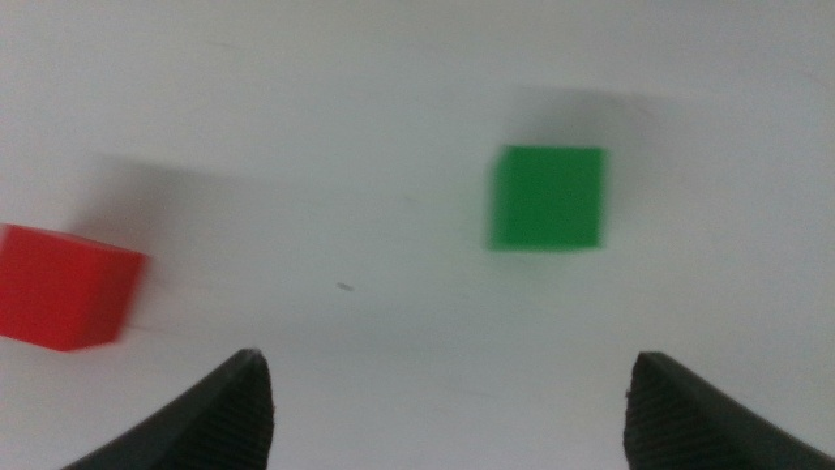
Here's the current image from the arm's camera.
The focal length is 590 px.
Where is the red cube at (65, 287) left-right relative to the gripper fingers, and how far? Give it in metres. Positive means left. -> +0.167
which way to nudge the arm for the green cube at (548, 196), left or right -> right
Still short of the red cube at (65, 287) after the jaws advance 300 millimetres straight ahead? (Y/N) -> N
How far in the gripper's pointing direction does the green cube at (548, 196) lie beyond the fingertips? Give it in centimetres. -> 18.2
